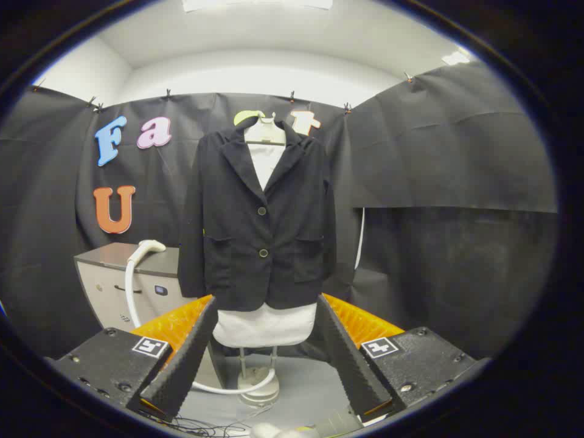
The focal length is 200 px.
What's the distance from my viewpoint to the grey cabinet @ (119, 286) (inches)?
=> 16.3 in
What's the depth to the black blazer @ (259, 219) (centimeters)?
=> 51.7 cm
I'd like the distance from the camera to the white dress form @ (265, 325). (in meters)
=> 0.500 m
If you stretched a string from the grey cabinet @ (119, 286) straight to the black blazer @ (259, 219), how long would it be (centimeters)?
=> 54.9 cm
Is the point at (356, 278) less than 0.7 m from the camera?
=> no
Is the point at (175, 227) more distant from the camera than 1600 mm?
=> no
